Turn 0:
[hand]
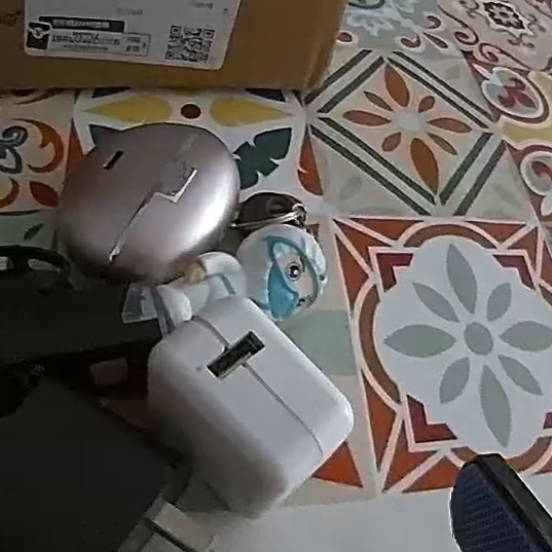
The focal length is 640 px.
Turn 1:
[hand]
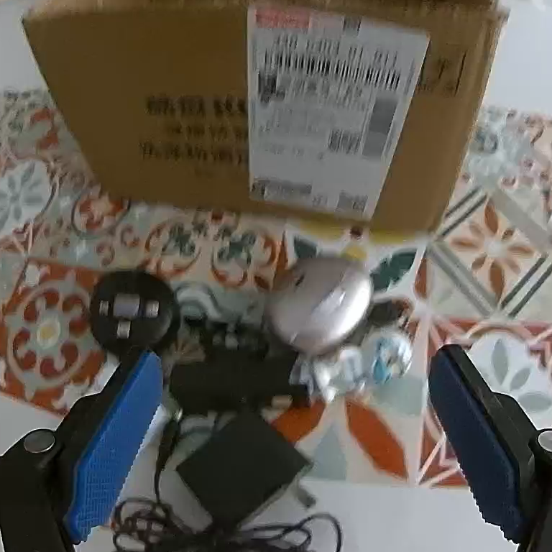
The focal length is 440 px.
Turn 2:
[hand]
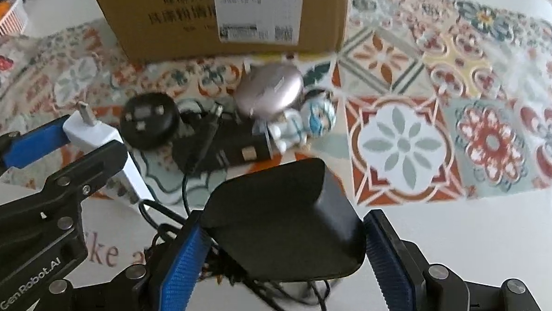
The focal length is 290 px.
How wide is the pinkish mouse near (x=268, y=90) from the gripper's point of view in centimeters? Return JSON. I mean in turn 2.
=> {"estimate_cm": 6.0}
